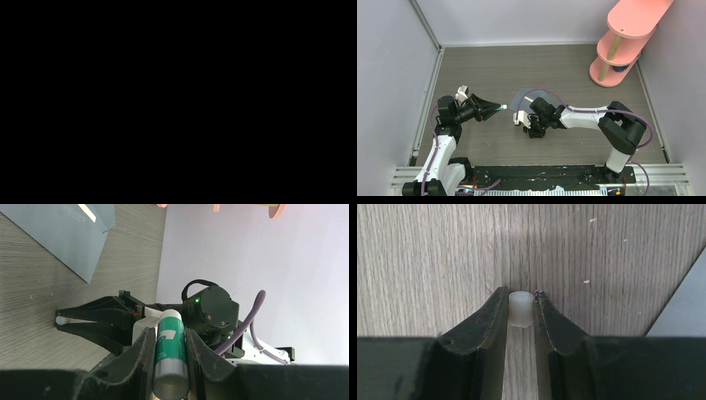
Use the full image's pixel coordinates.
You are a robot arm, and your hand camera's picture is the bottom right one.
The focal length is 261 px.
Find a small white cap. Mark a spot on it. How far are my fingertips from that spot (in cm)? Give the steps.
Where the fingertips would meet: pixel (519, 297), depth ≈ 14.9 cm
Small white cap: pixel (520, 307), depth ≈ 14.3 cm
Ahead = object depth − fingertip depth = 14.3 − 14.9 = -0.6 cm
Right of the fingertips ≈ 0.1 cm
Down from the fingertips ≈ 0.5 cm
Total distance = √(ahead² + right² + down²) = √((-0.6)² + 0.1² + 0.5²) = 0.8 cm
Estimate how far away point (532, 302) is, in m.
0.14
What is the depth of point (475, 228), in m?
0.15
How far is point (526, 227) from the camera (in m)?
0.14
